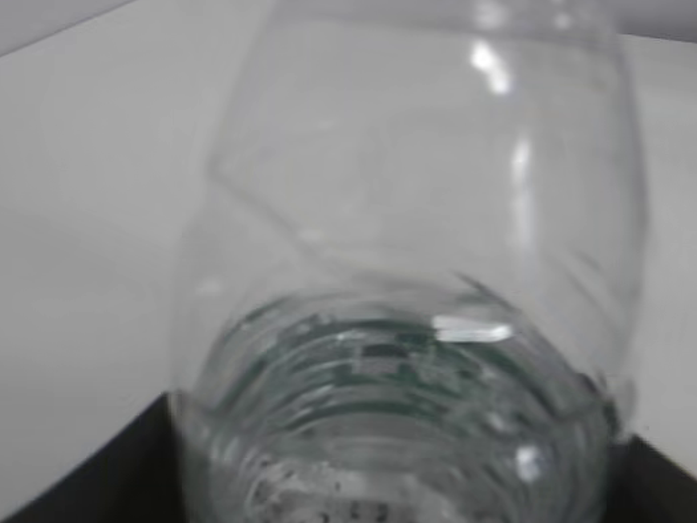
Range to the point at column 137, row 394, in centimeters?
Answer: 22.0 cm
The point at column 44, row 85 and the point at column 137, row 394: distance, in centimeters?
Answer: 28.8 cm
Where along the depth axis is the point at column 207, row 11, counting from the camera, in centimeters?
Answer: 57.7 cm
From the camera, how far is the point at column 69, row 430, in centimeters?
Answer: 20.6 cm
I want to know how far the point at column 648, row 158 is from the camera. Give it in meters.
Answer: 0.395 m
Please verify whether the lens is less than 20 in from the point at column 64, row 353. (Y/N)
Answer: Y
